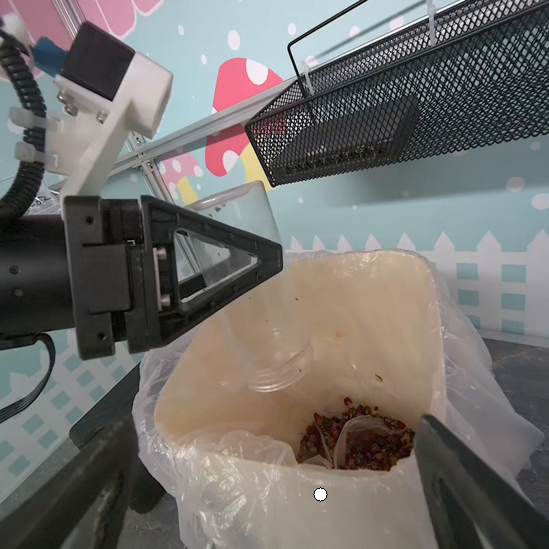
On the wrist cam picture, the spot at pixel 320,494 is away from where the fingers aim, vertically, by 3 inches down.
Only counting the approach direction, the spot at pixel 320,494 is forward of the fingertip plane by 1 inch.
